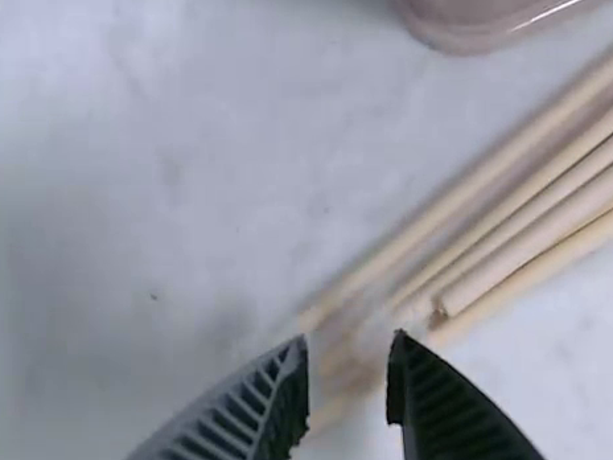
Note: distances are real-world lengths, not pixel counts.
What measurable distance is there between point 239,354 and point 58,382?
0.164ft

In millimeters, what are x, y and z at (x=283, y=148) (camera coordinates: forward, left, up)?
(164, 6, 22)

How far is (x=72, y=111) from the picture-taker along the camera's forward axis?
17.9 centimetres

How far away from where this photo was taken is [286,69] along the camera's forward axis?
169 mm

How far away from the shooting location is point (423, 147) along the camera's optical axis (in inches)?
6.15

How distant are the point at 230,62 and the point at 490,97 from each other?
7.3 centimetres

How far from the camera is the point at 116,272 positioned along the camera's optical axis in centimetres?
16.6

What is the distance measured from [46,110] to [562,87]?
0.474 feet

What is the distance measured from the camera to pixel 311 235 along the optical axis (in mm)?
157

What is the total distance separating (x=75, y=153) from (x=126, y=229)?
2.8 cm

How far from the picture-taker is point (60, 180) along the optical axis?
6.91 inches

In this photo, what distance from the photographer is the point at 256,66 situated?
0.560ft

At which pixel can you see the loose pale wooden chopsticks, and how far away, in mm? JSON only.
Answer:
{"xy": [581, 169], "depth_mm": 145}

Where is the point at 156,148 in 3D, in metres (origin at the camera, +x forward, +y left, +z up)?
(0.172, 0.042, 0.023)

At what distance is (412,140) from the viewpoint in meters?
0.16
